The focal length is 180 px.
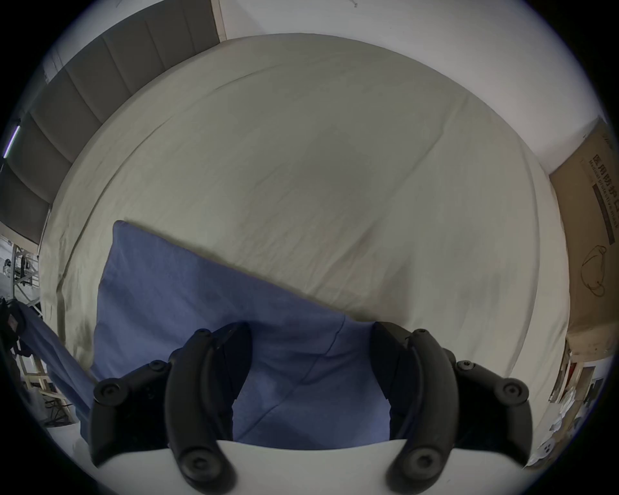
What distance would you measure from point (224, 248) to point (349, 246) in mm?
88

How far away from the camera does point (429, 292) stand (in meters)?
0.115

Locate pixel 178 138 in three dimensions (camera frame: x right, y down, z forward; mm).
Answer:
(-159, -133, 158)

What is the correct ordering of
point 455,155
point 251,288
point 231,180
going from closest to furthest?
point 251,288 < point 231,180 < point 455,155

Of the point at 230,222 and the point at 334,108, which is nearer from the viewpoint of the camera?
the point at 230,222

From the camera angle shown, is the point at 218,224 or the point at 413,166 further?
the point at 413,166

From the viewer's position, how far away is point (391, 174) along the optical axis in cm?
14.5

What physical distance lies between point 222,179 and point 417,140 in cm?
20.9

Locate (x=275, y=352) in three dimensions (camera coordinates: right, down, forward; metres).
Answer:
(-0.032, 0.097, 0.150)

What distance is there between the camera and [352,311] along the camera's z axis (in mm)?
115

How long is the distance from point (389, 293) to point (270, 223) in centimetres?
9.6

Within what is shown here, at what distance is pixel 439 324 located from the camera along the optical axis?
0.108 metres

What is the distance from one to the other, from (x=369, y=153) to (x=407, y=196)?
2.12 inches

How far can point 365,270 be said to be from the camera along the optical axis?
11.9cm

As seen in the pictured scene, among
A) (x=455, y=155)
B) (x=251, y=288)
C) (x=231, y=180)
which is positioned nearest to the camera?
(x=251, y=288)

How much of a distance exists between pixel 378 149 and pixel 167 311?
0.277 m

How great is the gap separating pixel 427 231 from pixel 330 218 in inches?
3.24

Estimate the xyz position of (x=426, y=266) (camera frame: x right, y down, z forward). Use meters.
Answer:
(0.089, 0.014, 0.121)

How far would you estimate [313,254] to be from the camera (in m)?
0.122

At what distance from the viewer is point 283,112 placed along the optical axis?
16.7 cm

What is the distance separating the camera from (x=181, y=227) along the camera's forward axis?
0.413 feet

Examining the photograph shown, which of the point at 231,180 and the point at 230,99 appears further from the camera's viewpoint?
the point at 230,99

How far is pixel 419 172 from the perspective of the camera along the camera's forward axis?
0.147 m
